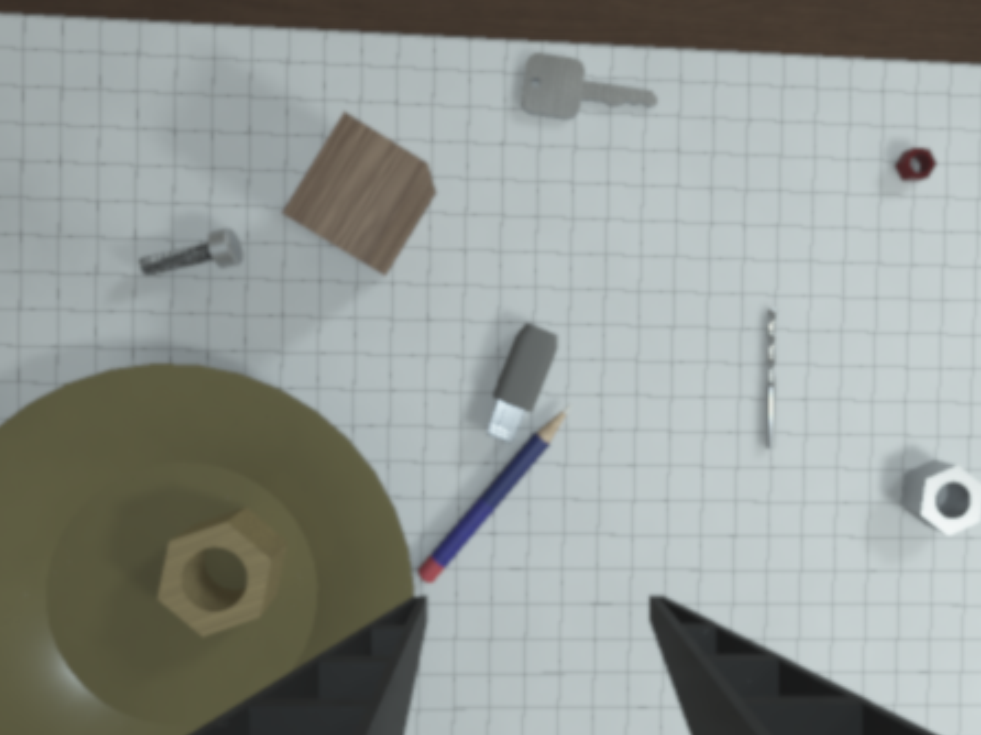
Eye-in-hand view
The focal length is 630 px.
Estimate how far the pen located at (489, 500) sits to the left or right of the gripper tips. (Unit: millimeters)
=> 15 millimetres to the left
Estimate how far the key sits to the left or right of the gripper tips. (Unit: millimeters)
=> 19 millimetres to the right
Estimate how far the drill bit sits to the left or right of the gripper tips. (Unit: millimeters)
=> 106 millimetres to the right
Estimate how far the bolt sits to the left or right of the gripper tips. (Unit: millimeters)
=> 130 millimetres to the left
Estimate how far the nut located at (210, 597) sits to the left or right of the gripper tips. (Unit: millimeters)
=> 124 millimetres to the left
